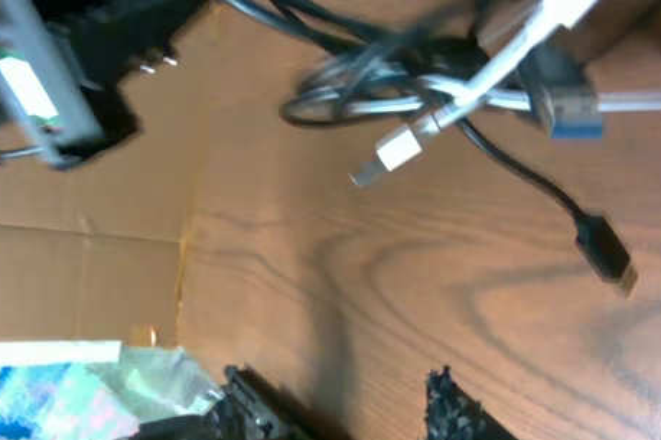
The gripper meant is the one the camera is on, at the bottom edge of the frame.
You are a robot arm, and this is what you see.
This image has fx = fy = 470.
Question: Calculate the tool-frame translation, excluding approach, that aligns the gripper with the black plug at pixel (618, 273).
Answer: In the end effector's frame, pointing the fingers straight at the black plug at pixel (618, 273) calls for a shift of 14.6 centimetres to the right and 3.1 centimetres down.

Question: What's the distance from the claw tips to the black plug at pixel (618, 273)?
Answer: About 20.1 centimetres from the black plug at pixel (618, 273).

